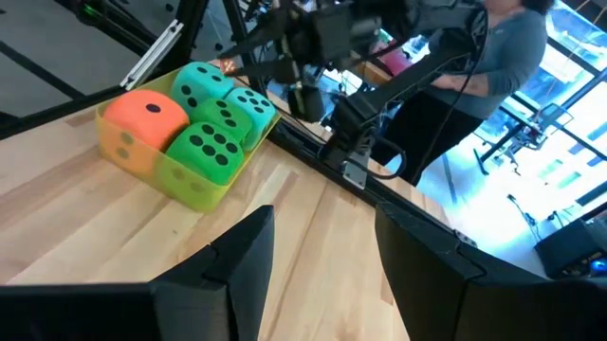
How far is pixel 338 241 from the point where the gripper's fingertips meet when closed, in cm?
41.0

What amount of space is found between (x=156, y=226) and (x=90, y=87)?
5.691 ft

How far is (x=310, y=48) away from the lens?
1.147 ft

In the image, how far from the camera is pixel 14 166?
13.16 inches

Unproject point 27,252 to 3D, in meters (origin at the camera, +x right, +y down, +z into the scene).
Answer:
(-0.255, 0.077, 0.285)

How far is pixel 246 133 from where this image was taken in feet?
1.533

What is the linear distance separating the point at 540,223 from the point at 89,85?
4.487m

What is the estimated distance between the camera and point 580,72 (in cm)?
375.2

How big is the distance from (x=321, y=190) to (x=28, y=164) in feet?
1.376

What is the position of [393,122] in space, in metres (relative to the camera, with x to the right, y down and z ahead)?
(0.447, -0.229, 1.501)

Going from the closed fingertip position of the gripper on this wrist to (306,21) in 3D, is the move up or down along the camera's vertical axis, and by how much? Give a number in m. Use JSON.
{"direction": "up", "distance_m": 0.181}

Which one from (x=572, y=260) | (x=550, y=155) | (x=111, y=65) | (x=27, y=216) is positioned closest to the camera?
(x=27, y=216)

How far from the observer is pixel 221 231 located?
1.337ft

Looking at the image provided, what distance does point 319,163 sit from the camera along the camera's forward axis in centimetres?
61.4

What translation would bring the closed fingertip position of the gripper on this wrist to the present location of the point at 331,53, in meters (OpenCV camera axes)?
(0.024, -0.151, 0.241)

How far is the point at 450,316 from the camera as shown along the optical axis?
2.50 inches

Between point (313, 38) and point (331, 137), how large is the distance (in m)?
0.274

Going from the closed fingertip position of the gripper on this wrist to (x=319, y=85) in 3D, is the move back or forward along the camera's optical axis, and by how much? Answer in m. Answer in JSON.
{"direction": "forward", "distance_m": 0.268}

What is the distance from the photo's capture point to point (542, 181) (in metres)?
4.143

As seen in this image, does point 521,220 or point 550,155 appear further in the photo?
point 550,155

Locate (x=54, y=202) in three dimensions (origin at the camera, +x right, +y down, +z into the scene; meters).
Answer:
(-0.265, 0.035, 0.328)

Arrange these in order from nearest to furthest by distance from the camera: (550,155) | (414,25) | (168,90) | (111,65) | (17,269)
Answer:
(17,269), (414,25), (168,90), (111,65), (550,155)

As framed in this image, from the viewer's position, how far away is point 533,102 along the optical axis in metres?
3.977

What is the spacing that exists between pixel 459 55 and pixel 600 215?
3700 millimetres

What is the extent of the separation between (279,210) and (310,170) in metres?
0.147

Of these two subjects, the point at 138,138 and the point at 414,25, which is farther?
the point at 414,25

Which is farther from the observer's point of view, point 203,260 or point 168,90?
point 168,90
